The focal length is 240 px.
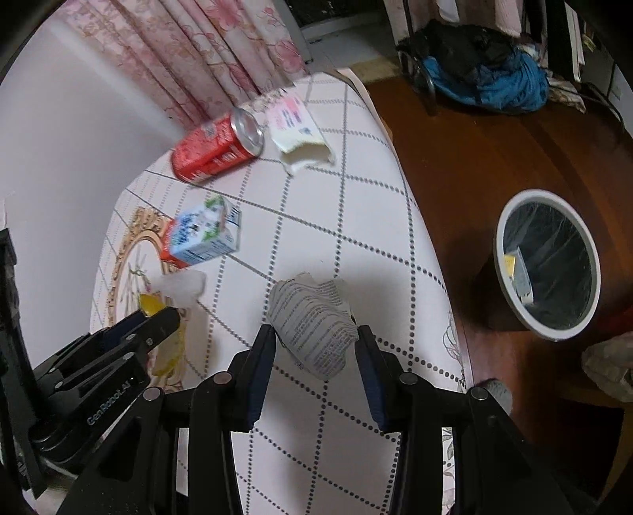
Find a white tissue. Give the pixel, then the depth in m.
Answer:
(182, 283), 0.239 m

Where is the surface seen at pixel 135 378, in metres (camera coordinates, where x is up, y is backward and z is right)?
(-0.061, -0.097, -0.099)

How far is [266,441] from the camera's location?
0.506ft

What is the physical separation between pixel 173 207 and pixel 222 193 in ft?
0.327

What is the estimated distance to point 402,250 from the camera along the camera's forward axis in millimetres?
170

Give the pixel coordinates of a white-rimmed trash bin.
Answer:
[548, 266]

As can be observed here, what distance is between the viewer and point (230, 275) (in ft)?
0.712

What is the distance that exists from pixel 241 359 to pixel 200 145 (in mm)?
245

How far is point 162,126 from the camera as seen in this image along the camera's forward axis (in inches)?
36.07

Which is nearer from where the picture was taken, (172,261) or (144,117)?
(172,261)

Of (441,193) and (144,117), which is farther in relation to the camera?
(144,117)

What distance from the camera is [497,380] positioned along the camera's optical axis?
40.7cm

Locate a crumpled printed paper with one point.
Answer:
(315, 325)

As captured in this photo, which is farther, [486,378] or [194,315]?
[486,378]

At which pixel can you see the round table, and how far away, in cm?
[356,206], 19.5 cm

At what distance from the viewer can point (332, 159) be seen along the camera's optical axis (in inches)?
8.73

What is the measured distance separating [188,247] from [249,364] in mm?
162

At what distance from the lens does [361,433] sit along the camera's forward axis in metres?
0.136

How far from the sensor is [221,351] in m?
0.195

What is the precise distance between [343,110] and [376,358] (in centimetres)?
27.2

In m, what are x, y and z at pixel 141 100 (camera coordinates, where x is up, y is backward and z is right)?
(0.809, -0.735, -0.836)
